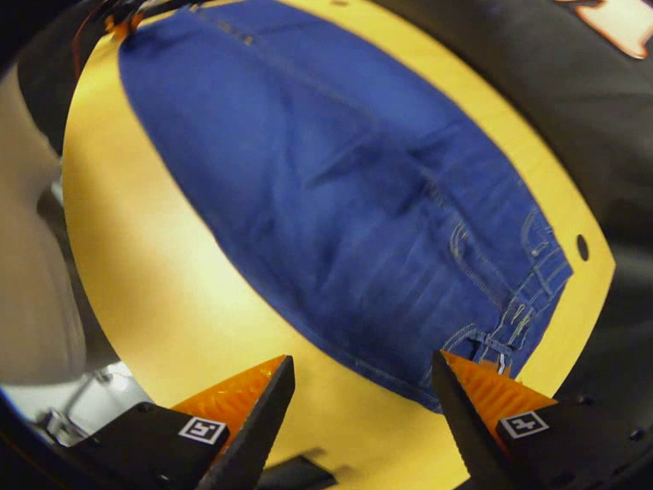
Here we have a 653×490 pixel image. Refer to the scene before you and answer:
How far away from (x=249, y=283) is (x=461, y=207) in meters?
0.219

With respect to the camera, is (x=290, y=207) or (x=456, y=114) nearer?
(x=290, y=207)

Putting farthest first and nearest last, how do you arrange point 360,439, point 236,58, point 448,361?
point 236,58 > point 360,439 > point 448,361

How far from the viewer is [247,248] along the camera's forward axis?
208mm

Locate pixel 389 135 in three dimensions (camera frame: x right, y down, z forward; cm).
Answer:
(6.4, -13.2, 26.6)

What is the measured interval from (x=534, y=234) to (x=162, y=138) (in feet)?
1.431

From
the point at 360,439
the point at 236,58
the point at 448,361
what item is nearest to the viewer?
the point at 448,361

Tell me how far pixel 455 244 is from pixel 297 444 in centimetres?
25.4

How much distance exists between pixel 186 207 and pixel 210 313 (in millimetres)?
98

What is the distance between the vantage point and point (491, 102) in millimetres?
358

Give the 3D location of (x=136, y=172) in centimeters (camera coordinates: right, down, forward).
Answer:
(-18.2, -7.4, 20.6)

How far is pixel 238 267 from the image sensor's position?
0.204 m

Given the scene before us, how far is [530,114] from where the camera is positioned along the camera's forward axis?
35.4cm

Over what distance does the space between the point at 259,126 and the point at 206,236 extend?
12.7 centimetres

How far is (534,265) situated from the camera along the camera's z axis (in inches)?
10.15

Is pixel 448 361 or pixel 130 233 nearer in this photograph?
pixel 448 361

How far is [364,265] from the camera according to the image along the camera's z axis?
221 mm

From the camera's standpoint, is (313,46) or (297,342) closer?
(297,342)

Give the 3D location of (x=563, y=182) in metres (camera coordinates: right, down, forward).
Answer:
(0.414, -0.127, 0.344)

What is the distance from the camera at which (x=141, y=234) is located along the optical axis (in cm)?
19.5

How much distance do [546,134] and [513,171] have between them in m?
0.204

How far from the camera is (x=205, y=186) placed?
21.3 cm

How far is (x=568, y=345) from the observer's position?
25.6cm
